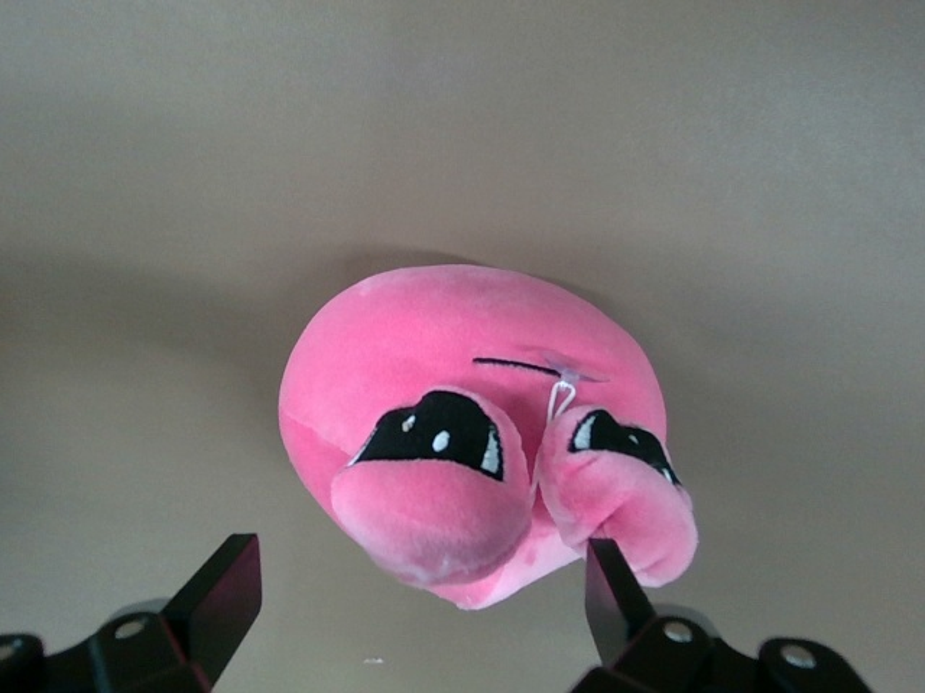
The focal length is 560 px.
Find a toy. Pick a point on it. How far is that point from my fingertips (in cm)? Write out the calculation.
Where the fingertips would meet: pixel (429, 552), depth ≈ 16.4 cm
Toy: pixel (473, 417), depth ≈ 17.0 cm
Ahead = object depth - fingertip depth = 17.0 - 16.4 = 0.6 cm
Right of the fingertips ≈ 1.3 cm
Down from the fingertips ≈ -3.9 cm
Distance = √(ahead² + right² + down²) = √(0.6² + 1.3² + (-3.9)²) = 4.2 cm
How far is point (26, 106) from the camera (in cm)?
28.1
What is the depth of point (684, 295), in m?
0.319
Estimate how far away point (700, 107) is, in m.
0.281
